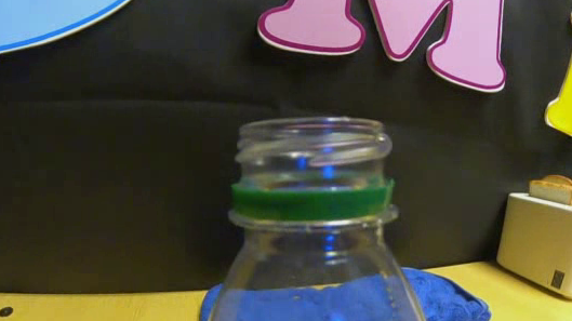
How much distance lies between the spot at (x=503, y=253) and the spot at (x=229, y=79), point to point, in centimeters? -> 52.7 cm
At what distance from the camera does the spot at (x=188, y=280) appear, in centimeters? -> 36.7 cm
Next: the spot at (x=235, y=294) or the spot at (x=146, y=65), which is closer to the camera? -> the spot at (x=235, y=294)
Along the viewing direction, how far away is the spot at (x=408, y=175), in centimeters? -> 40.3 cm
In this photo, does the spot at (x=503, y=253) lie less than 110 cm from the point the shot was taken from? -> yep
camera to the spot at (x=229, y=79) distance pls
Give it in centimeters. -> 32.8 cm
